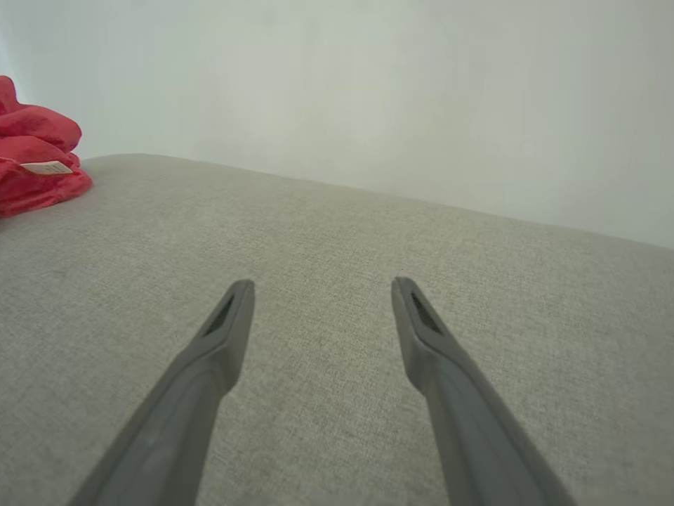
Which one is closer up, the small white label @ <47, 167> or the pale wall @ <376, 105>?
I'd say the small white label.

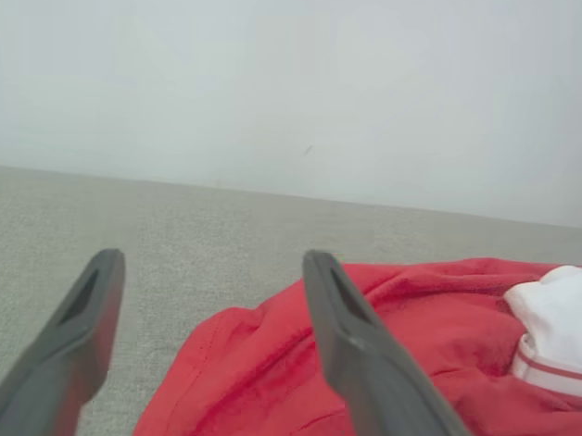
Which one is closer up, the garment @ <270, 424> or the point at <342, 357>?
I'd say the point at <342, 357>.

